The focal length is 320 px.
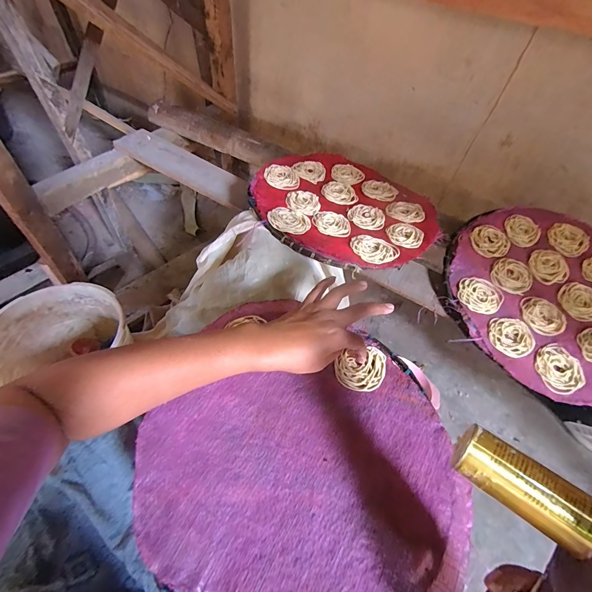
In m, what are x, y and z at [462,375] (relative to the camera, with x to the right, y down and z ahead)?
(0.449, 0.216, 0.855)

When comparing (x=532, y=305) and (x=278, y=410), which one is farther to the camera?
(x=532, y=305)

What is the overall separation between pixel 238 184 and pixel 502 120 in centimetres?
61.5

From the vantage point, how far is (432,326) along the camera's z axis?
3.075 ft

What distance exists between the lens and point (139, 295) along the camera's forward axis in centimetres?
87.5

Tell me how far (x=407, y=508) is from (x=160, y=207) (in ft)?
4.05

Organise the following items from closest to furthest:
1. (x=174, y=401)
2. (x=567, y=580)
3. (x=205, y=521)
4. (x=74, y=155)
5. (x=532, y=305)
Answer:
(x=567, y=580) < (x=205, y=521) < (x=174, y=401) < (x=532, y=305) < (x=74, y=155)

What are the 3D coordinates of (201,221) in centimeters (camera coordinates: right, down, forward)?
(-34.8, -27.4, 116.4)

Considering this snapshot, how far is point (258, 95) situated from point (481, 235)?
84.7 cm

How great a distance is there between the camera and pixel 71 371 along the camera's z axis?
28.6 centimetres

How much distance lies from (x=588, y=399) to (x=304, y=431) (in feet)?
1.40

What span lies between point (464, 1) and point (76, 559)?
1.00 m

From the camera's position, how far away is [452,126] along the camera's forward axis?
777 millimetres

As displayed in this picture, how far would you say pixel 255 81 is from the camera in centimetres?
101.6

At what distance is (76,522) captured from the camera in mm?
363

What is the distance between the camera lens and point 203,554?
0.941 ft

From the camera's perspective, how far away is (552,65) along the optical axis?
61.8 centimetres

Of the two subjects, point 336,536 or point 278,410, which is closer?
point 336,536

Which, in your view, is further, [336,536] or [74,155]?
[74,155]

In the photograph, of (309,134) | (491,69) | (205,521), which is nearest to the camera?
(205,521)

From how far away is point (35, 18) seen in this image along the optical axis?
1478 mm

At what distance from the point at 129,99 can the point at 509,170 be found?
166.0 cm

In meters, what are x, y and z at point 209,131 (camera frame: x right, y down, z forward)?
(-0.220, -0.419, 0.806)
